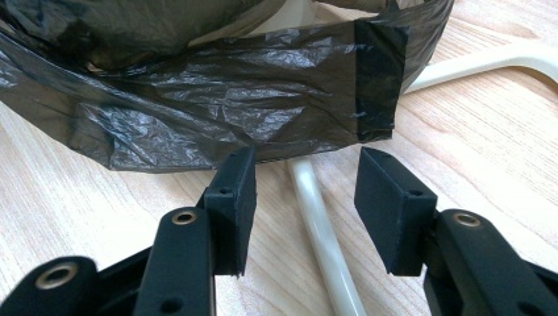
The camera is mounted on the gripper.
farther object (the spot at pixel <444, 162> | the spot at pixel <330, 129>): spot at pixel <444, 162>
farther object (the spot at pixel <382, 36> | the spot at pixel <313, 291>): spot at pixel <313, 291>
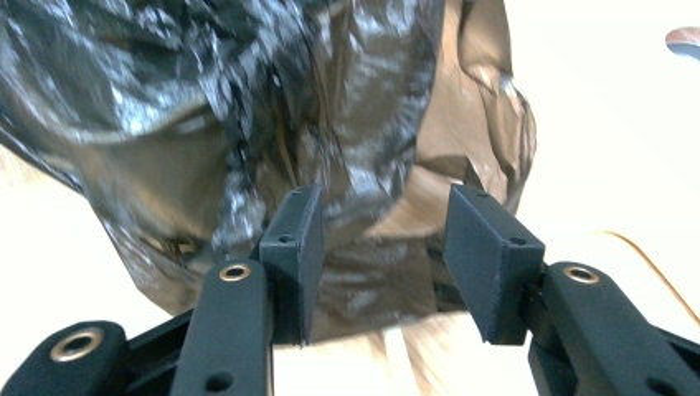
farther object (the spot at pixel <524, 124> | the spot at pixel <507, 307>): spot at pixel <524, 124>
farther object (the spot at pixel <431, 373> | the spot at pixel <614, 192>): spot at pixel <614, 192>
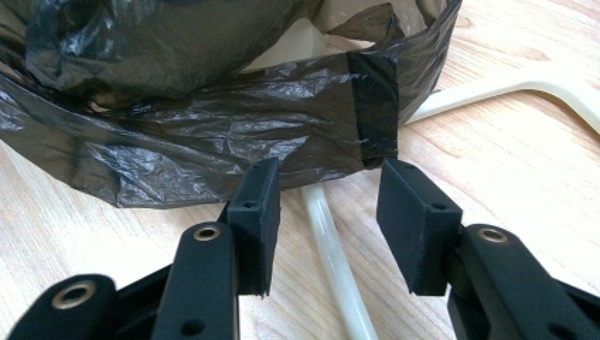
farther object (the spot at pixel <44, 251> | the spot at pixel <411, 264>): spot at pixel <44, 251>
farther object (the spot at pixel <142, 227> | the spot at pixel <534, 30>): spot at pixel <534, 30>
